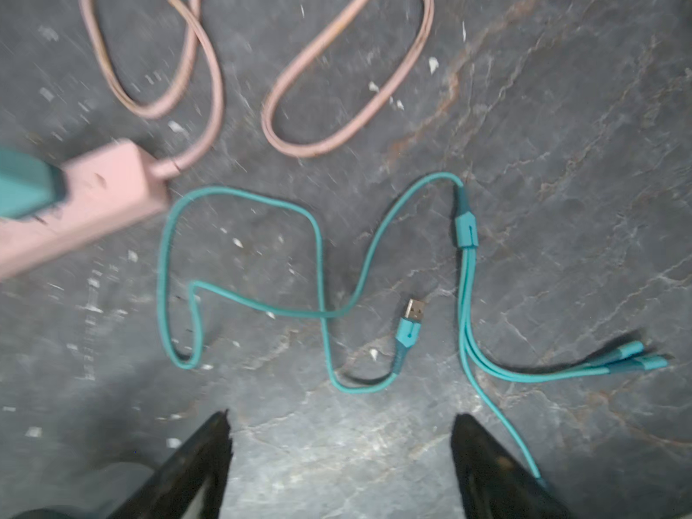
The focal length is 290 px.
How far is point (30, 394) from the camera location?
221mm

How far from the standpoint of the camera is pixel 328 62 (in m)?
0.23

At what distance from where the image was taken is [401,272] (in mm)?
208

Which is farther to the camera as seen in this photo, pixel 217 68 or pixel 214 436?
pixel 217 68

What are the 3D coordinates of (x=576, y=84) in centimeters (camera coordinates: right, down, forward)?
(16.7, -11.9, 21.1)

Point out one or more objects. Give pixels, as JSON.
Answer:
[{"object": "loose teal cable", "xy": [319, 251]}]

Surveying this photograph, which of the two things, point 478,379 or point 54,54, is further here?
point 54,54

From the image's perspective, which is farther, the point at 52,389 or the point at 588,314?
the point at 52,389

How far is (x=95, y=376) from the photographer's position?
0.22 m

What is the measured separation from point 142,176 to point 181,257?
2.29 inches

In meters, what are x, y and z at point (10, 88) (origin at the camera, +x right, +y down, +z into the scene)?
(-0.285, -0.136, 0.247)

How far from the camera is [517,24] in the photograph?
21.8cm

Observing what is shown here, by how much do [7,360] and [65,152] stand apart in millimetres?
158

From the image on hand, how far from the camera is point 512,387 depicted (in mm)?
197

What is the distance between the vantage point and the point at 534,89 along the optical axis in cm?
21.3

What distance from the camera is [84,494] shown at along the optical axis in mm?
211

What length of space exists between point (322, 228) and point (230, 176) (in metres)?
0.08

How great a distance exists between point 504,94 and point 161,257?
28.1cm
